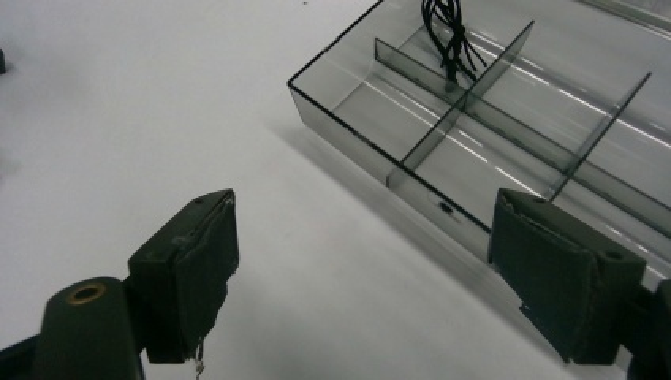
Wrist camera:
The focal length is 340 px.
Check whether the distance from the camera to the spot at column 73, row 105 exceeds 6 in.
yes

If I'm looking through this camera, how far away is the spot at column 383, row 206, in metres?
0.179 m

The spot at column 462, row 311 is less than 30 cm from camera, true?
yes

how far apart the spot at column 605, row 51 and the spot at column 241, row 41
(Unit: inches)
8.9 in

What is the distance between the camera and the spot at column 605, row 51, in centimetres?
19.5 cm

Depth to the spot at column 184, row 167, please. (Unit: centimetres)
20.5 cm

